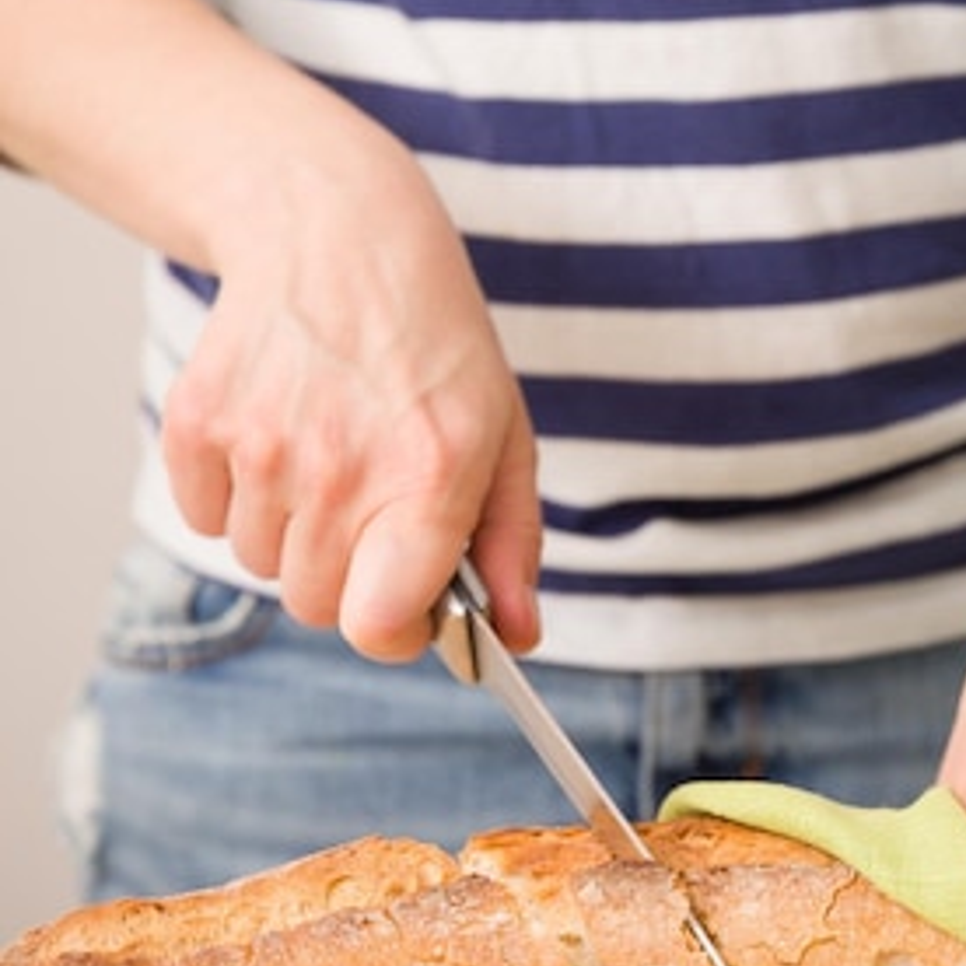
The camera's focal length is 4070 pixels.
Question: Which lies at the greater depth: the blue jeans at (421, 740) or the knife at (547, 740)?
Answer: The blue jeans

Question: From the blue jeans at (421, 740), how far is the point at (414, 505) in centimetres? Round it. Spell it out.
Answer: Twenty-two centimetres

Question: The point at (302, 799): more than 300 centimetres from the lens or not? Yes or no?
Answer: No

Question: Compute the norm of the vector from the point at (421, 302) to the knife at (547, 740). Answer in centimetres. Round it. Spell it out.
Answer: Twelve centimetres

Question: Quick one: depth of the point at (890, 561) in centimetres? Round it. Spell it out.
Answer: One hundred twenty-seven centimetres

